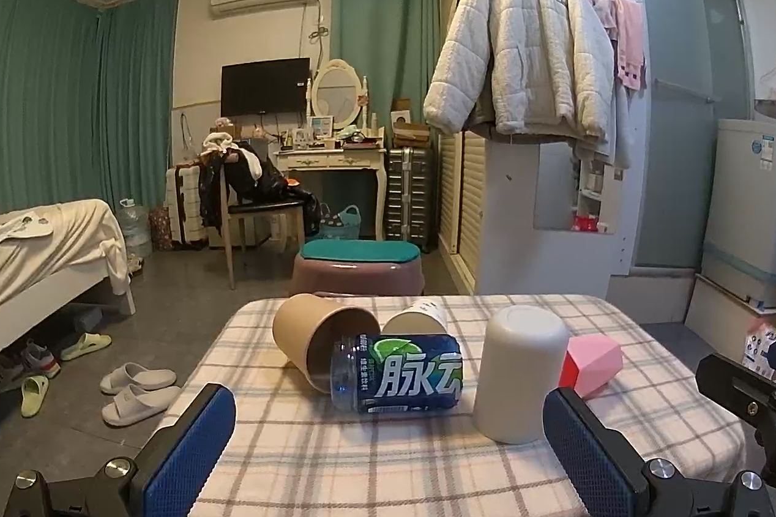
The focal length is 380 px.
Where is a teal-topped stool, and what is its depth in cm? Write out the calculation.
Position in the image: (358, 268)
Edges: (294, 264), (421, 268)
Size in pixels = √((421 − 294)² + (268 − 264)²) = 127 px
Actual size ≈ 31.9 cm
Depth = focal length × actual size ÷ size in pixels = 380 × 31.9 ÷ 127 = 95.4 cm
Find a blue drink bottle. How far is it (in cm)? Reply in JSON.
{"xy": [398, 373], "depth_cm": 30.1}
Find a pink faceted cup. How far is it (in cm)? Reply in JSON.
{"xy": [592, 361], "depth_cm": 30.4}
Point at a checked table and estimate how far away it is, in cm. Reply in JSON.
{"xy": [402, 481], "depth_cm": 25.2}
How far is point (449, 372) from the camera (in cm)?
30.2
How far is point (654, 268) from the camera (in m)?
1.462
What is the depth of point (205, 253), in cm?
257.3
